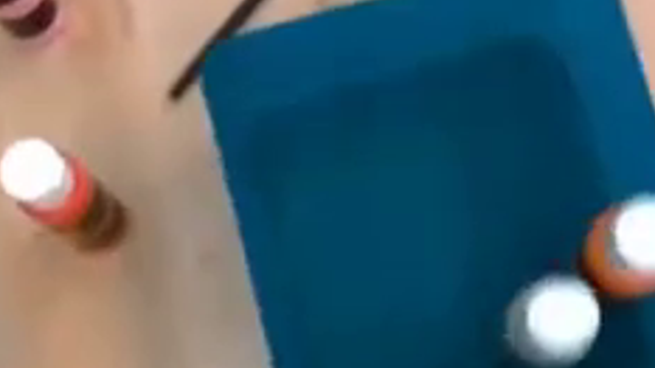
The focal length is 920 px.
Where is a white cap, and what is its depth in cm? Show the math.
Position in the image: (653, 240)
Endpoints: (652, 198), (652, 273)
Span in pixels = 273 - 198 = 75 px
True span ~ 2.8 cm
Depth = focal length * true span / span in pixels = 920 * 2.8 / 75 = 34.3 cm
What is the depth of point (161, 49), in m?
0.494
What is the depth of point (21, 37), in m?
0.501
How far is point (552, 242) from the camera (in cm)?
44.4
